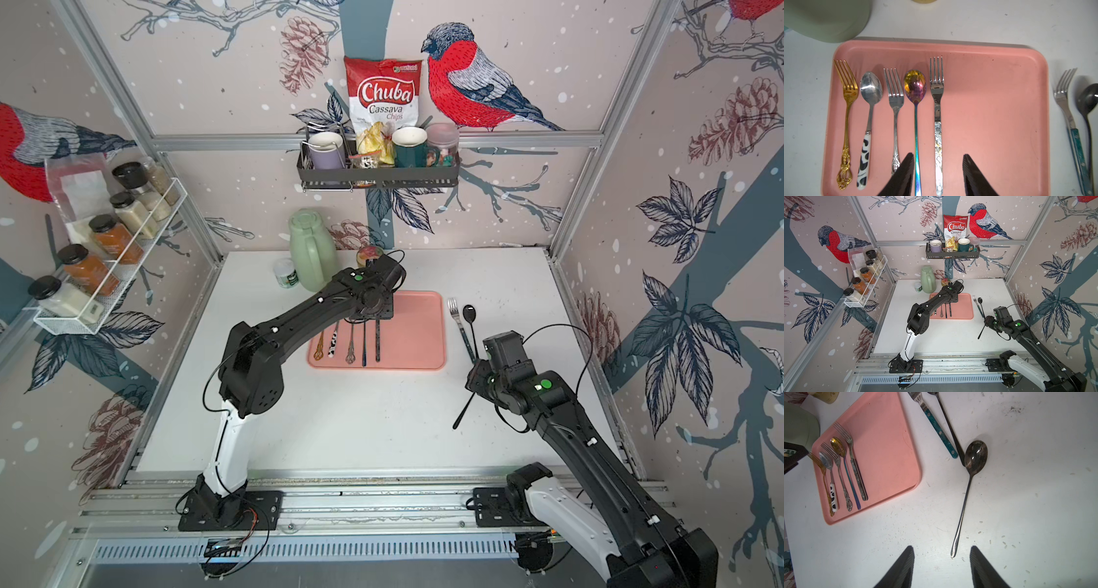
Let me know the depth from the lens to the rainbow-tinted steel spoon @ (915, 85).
18.3 centimeters
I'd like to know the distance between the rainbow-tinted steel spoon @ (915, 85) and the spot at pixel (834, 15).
14.4 centimeters
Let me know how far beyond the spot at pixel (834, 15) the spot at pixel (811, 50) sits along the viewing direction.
4.9 centimeters
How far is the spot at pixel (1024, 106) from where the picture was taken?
20.3 centimeters
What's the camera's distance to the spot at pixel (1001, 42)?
21.1 centimeters
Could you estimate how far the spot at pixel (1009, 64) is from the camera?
20.6 centimeters
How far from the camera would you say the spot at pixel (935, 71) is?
20.3 centimeters
